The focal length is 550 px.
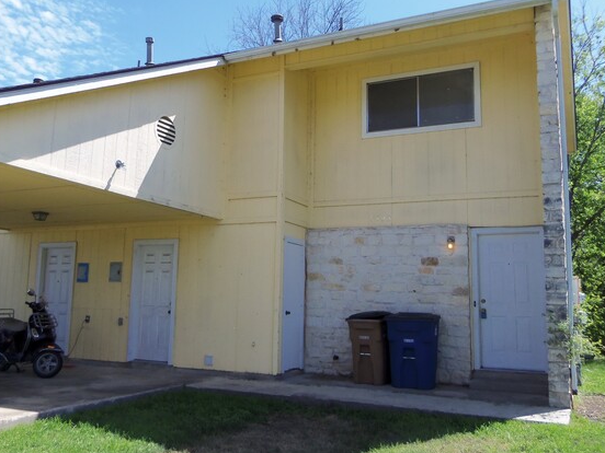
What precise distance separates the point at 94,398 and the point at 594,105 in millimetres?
15098

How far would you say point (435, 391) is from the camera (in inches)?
293

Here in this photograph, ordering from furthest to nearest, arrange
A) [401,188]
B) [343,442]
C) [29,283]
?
[29,283], [401,188], [343,442]

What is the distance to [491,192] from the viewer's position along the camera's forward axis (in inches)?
324

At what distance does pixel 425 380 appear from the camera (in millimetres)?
7547

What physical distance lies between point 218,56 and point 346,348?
502 cm

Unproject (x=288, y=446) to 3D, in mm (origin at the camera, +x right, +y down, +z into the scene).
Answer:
(-126, 2022, 5049)

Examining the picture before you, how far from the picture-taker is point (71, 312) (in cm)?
1016

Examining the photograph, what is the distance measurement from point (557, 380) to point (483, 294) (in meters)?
1.89

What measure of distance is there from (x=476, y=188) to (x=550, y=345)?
2719 millimetres

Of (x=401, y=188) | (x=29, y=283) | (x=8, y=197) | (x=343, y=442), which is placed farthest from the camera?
(x=29, y=283)

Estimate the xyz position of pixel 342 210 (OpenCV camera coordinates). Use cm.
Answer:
(66, -26, 915)

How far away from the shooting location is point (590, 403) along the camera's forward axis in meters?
7.04

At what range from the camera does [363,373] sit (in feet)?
26.1

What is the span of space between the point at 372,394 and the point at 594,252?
35.1ft

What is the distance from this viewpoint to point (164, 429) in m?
5.36

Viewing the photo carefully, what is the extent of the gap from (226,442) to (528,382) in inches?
173

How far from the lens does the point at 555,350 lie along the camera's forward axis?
21.0ft

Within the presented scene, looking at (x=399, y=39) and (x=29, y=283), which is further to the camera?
(x=29, y=283)

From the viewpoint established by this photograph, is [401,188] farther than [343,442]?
Yes

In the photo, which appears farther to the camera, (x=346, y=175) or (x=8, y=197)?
(x=346, y=175)

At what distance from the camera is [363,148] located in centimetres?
912

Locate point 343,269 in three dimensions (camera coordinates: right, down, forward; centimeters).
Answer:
(66, 70, 894)
